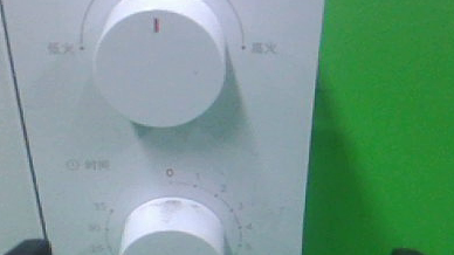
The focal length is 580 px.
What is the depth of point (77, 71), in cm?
17.6
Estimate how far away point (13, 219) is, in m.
0.202
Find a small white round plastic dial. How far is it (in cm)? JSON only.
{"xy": [172, 253], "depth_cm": 19.1}
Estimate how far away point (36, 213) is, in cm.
20.1
